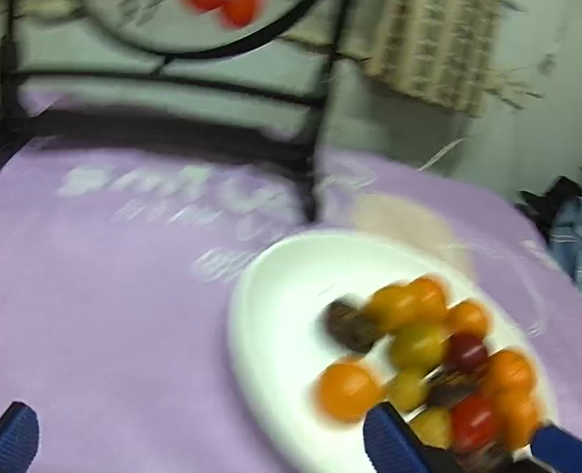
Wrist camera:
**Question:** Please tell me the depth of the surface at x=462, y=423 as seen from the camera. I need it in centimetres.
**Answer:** 19 cm

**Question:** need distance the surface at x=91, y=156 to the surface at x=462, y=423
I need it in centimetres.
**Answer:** 42 cm

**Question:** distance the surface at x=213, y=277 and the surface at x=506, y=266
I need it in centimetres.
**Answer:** 37 cm

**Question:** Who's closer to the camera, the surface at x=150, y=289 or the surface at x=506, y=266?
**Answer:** the surface at x=150, y=289

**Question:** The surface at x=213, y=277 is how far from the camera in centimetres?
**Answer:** 29 cm

